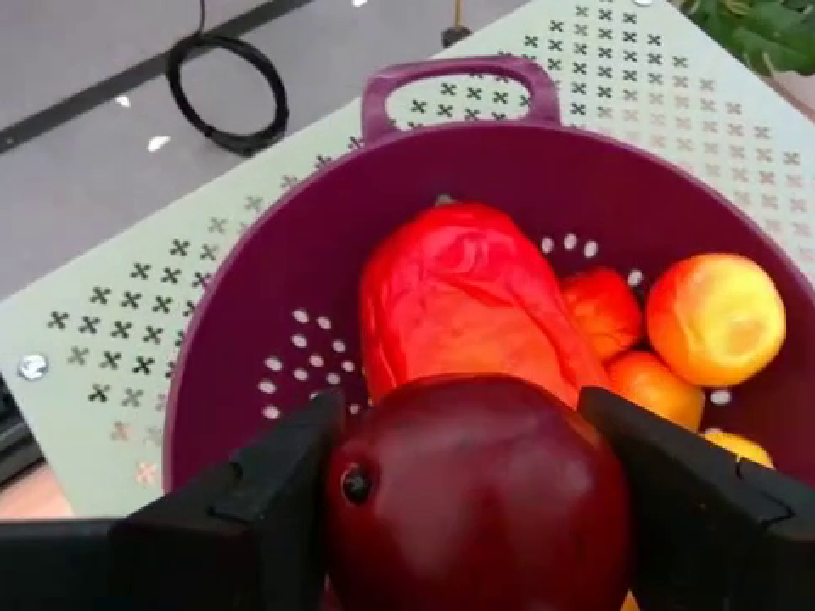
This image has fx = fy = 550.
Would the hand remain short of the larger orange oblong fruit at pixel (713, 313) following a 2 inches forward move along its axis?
Nope
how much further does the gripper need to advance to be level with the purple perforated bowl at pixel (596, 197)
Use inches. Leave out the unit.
2.4
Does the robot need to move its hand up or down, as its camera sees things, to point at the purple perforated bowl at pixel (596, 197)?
up
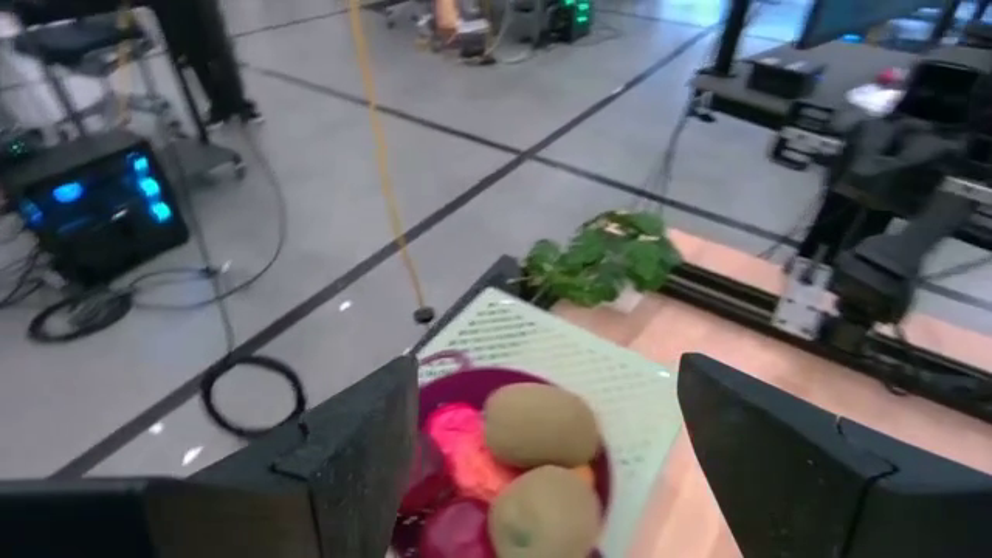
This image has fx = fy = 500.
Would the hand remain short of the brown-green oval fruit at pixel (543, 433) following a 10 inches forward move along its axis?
Nope
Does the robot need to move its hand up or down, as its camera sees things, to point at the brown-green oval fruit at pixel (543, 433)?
down
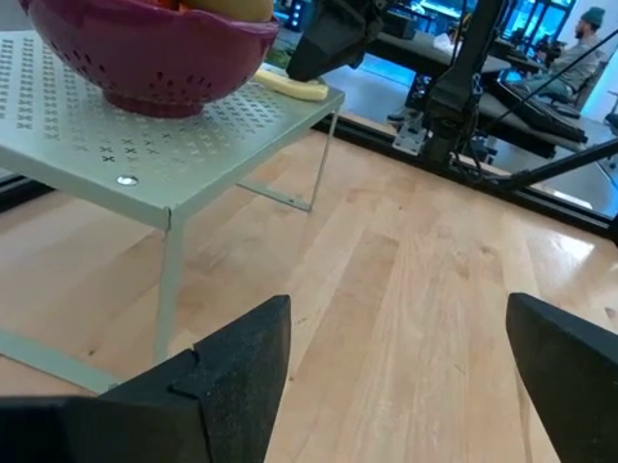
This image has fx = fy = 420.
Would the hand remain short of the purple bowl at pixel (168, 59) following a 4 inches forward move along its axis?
Yep
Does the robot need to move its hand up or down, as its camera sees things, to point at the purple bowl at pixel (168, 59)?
up
